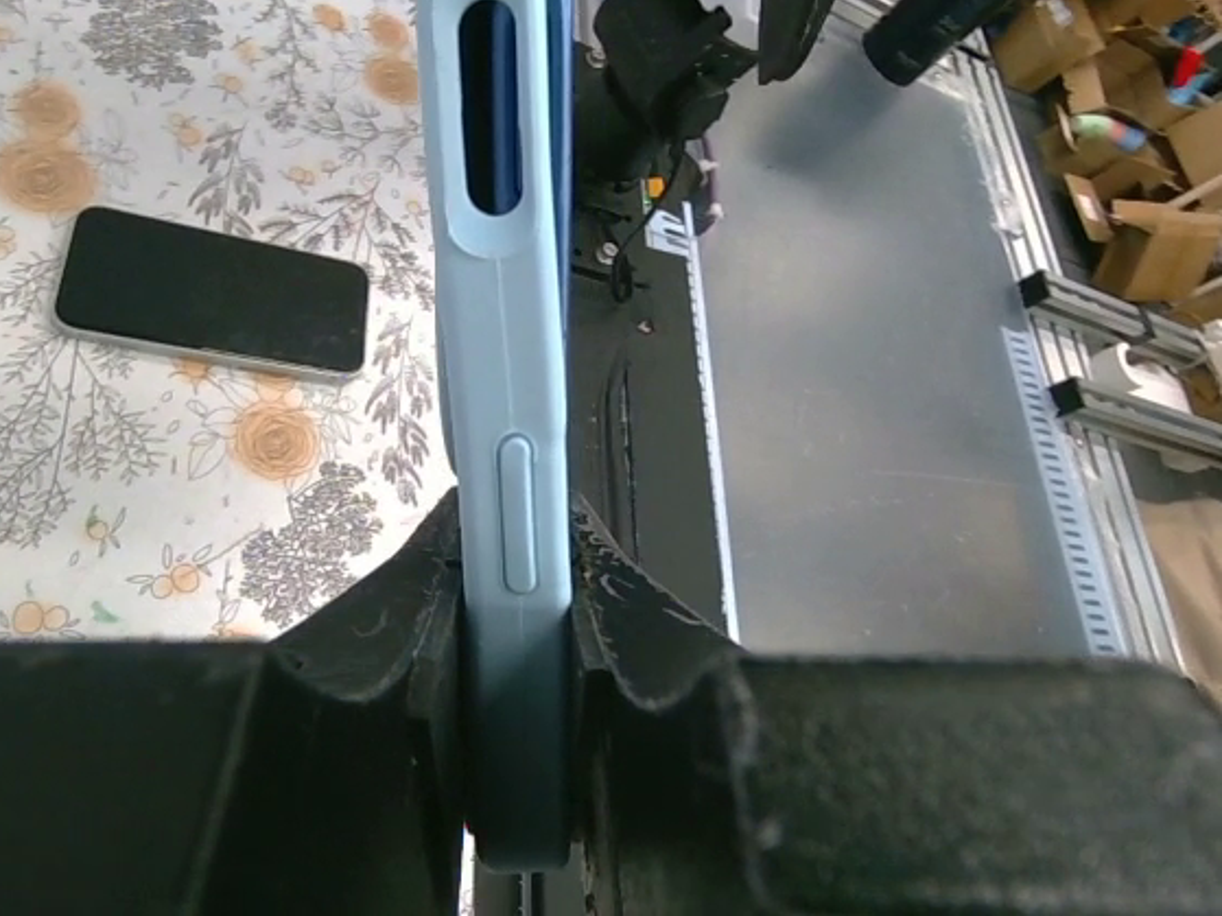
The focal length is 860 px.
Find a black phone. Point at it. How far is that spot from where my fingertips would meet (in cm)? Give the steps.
Where the fingertips would meet: pixel (514, 510), depth ~ 14.9 cm
Black phone: pixel (151, 283), depth ~ 41.0 cm
Ahead = object depth - fingertip depth = 41.0 - 14.9 = 26.1 cm
Right of the fingertips ~ -17.9 cm
Down from the fingertips ~ -7.5 cm
Distance = sqrt(ahead**2 + right**2 + down**2) = sqrt(26.1**2 + (-17.9)**2 + (-7.5)**2) = 32.5 cm
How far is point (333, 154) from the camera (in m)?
0.499
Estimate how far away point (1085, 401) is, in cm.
71.8
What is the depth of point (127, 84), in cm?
45.5
